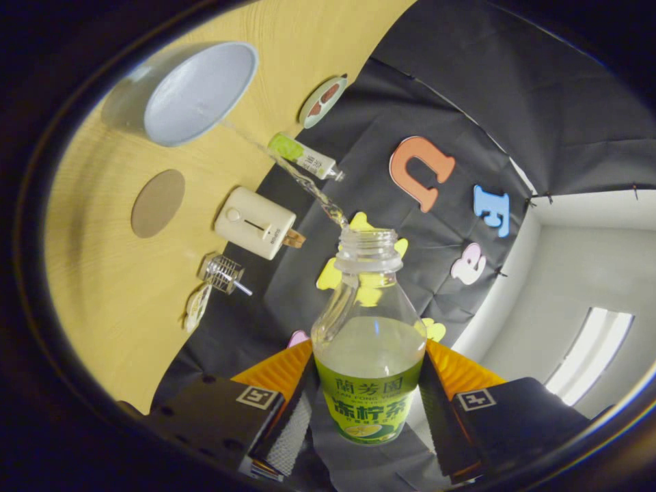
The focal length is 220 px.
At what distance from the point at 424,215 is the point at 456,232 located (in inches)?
9.26

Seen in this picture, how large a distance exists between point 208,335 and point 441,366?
39.37 inches

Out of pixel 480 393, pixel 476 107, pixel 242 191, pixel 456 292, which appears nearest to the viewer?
pixel 480 393

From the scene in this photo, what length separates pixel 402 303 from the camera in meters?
0.10

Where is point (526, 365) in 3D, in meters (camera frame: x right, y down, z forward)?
(1.358, 1.016, 0.836)

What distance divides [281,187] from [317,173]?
269mm

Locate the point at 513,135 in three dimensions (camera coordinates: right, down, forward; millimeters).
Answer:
(904, -687, 679)

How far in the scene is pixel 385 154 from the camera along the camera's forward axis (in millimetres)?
772

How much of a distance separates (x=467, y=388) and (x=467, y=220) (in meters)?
1.13

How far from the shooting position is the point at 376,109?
70.1cm

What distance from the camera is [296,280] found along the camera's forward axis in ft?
2.72

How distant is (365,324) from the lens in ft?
0.32

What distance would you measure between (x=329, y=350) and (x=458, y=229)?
3.570 ft

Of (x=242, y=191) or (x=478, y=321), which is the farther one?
(x=478, y=321)

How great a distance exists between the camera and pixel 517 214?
3.349 ft

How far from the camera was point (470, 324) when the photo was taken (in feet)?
3.81

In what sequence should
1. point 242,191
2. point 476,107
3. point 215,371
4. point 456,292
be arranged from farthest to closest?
point 456,292
point 215,371
point 476,107
point 242,191

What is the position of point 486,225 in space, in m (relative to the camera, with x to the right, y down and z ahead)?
(0.866, -0.138, 0.990)

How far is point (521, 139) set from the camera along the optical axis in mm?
663

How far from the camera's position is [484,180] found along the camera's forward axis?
914 mm

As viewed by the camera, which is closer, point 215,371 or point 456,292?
point 215,371

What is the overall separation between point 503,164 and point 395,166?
0.76 meters

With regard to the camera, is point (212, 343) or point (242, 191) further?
point (212, 343)
